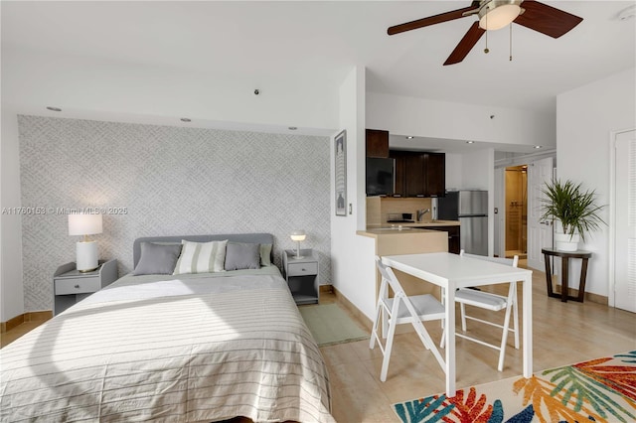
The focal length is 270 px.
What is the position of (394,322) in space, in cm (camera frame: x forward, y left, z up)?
(186, -53, -77)

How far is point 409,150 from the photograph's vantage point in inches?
198

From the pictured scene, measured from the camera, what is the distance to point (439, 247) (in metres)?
2.70

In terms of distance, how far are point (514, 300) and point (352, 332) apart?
144 centimetres

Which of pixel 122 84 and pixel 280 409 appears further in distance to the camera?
pixel 122 84

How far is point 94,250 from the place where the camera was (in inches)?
118

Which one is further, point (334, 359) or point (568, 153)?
point (568, 153)

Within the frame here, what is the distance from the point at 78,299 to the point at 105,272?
462 millimetres

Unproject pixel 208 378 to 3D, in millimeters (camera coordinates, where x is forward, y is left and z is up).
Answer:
(1447, 592, -902)

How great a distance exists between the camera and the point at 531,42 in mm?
2596

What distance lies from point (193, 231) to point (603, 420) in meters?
3.95

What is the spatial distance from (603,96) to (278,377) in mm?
4829

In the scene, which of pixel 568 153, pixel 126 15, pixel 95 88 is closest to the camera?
pixel 126 15

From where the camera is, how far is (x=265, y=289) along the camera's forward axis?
2.37 meters

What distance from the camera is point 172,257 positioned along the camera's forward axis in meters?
3.06

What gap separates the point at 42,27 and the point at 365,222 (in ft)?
11.6

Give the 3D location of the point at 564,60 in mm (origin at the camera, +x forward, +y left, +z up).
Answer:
(2930, -2693, 1653)

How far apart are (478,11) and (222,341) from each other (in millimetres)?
2453

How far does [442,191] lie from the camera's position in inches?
203

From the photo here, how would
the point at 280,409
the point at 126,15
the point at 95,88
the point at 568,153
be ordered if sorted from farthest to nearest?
the point at 568,153
the point at 95,88
the point at 126,15
the point at 280,409

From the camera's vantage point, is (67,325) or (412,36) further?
(412,36)

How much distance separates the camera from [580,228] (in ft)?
11.5

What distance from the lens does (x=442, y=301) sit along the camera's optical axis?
2.49 meters
